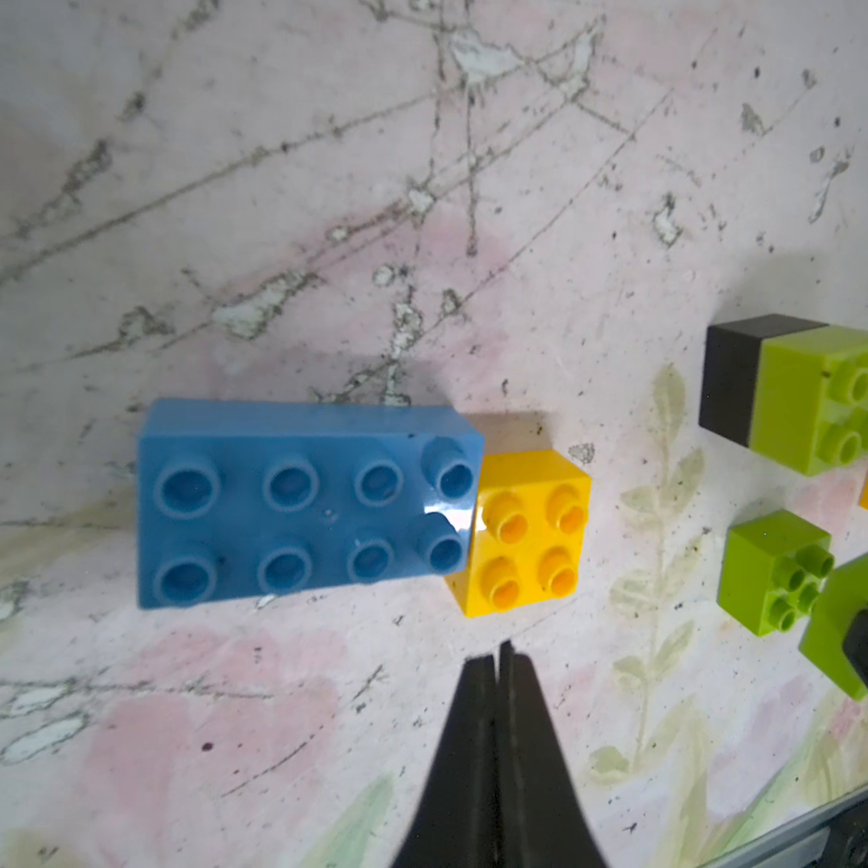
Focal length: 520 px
To make the green brick at pixel (779, 559)'s bounding box enclose the long blue studded plastic brick at pixel (288, 498) as well, do you extend it on the left or right side? Format: JSON Answer: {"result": "left"}
Suppose scene points in front of the lens get negative z values. Which object's z is the maximum of the two, the long blue studded plastic brick at pixel (288, 498) or the green brick at pixel (779, 559)? Format: JSON Answer: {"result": "the long blue studded plastic brick"}
In a horizontally flipped copy of this photo, is the small yellow square plastic brick at pixel (534, 486) to the left or right of the green brick at pixel (779, 559)? Format: JSON Answer: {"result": "right"}
For someone facing the camera, would it be right to tell them the small yellow square plastic brick at pixel (534, 486) is on their right compared to the long blue studded plastic brick at pixel (288, 498)? Format: JSON Answer: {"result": "no"}
